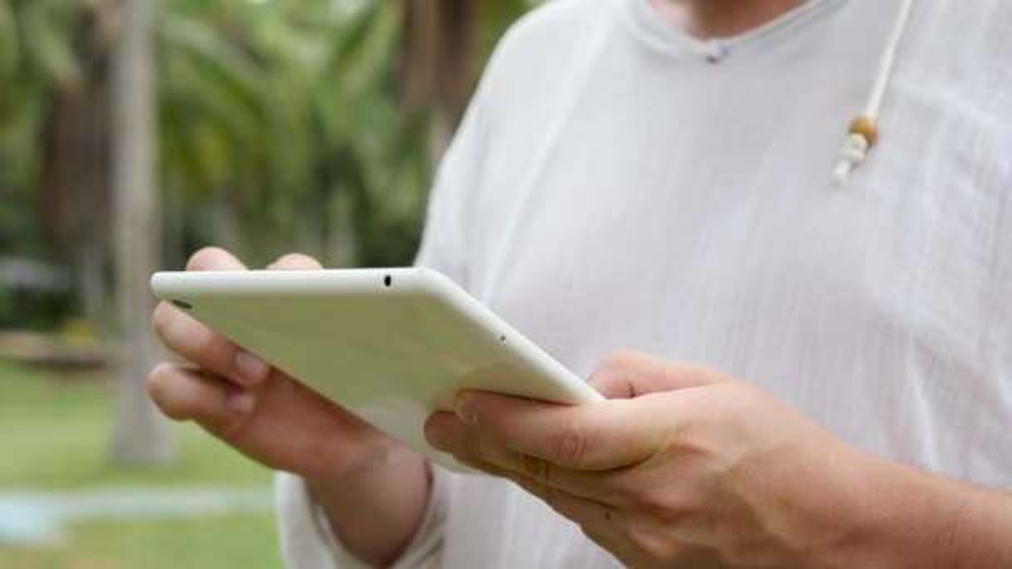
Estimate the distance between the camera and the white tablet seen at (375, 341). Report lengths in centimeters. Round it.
approx. 75 cm
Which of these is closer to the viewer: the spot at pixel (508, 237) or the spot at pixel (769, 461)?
the spot at pixel (769, 461)
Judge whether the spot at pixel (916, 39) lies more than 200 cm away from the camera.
no
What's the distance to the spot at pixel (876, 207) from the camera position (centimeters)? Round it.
approx. 86 cm
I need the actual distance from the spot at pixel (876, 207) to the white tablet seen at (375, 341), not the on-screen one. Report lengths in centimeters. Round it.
approx. 24 cm
